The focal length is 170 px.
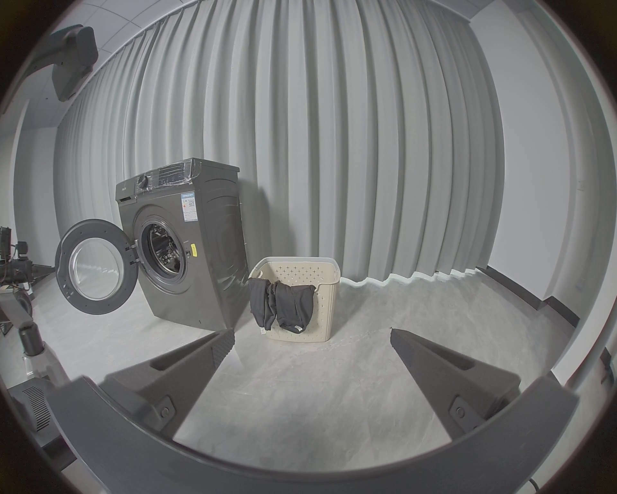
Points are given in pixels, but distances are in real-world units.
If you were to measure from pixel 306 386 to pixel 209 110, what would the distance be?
165.8 centimetres

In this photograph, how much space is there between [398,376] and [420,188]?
114.0 cm

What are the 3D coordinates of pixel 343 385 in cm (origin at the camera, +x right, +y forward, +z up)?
(13.3, 53.1, -54.9)

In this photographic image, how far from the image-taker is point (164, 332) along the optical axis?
27.96 inches

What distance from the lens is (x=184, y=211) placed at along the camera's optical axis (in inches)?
21.92

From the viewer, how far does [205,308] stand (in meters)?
0.711

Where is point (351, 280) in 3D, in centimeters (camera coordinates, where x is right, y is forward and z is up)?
(32.7, 127.0, -26.8)

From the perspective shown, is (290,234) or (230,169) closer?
(230,169)

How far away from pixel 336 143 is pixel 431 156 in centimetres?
70.2

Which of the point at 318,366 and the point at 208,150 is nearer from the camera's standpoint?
the point at 318,366

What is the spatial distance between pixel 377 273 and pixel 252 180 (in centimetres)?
114.5

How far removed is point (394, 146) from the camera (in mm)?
923

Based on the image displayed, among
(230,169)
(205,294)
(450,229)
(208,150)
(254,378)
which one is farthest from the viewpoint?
(450,229)

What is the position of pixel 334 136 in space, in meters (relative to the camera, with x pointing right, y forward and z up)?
(0.155, 0.915, 0.679)

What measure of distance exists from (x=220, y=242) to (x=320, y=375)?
0.730 metres

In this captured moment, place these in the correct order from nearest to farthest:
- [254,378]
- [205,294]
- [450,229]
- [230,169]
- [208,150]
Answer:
[254,378], [205,294], [230,169], [208,150], [450,229]

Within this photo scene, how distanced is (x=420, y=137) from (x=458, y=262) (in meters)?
1.117

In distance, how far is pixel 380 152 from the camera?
983 mm

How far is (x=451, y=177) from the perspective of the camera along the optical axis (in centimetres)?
94.7

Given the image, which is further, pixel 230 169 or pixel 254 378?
pixel 230 169

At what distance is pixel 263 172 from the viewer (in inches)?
40.23

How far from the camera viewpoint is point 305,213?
3.575 feet

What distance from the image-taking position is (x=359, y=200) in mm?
1065
